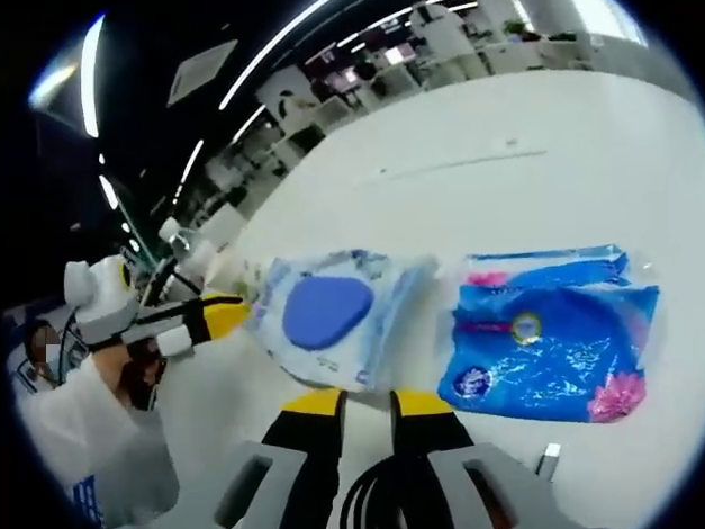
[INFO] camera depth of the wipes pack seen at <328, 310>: 20.2 cm
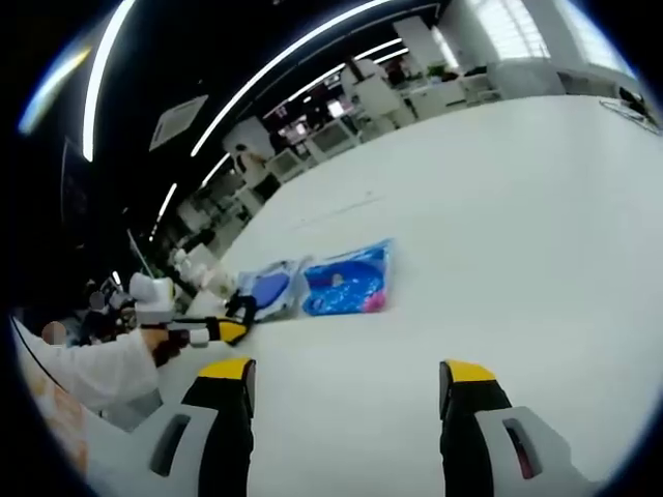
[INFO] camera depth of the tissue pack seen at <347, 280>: 29.0 cm
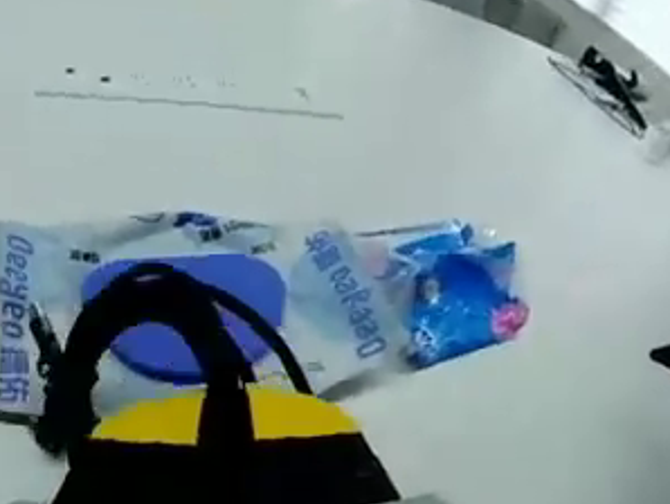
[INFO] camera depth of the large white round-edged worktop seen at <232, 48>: 48.2 cm
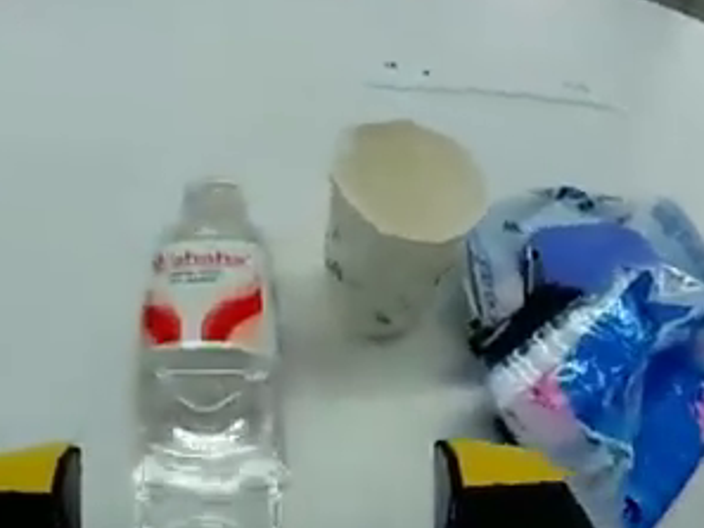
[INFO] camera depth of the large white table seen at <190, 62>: 38.6 cm
